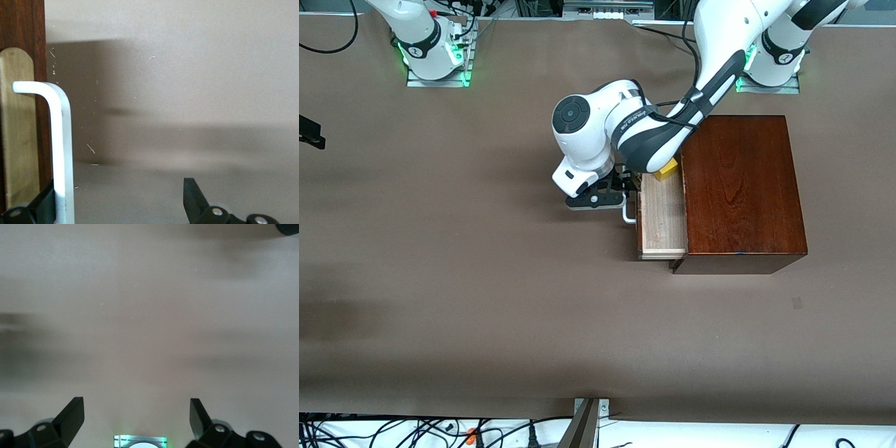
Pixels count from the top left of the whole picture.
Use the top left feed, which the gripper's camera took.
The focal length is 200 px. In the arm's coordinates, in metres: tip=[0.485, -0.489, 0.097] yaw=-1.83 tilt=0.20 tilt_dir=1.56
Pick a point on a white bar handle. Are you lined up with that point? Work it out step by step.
White bar handle: pixel (62, 152)
Spot straight below the gripper: (145, 143)
Offset right in the image: about -0.026 m
Offset up in the image: about 0.041 m (measured parallel to the ground, though from here the point appears below the landing spot)
Image right, in the arm's axes = (cos(yaw), sin(yaw)) = (cos(-1.83), sin(-1.83)) = (-0.256, -0.967)
Image up, in the arm's axes = (-sin(yaw), cos(yaw)) = (0.967, -0.256)
Move = offset right * image right + offset up * image up = -0.026 * (-0.256, -0.967) + 0.041 * (0.967, -0.256) = (0.046, 0.015) m
New position = tip + move = (0.485, -0.489) + (0.046, 0.015) = (0.531, -0.474) m
Distance to move = sqrt(0.046^2 + 0.015^2) = 0.048 m
Lined up (within 0.02 m)? 0.048 >= 0.02, so no
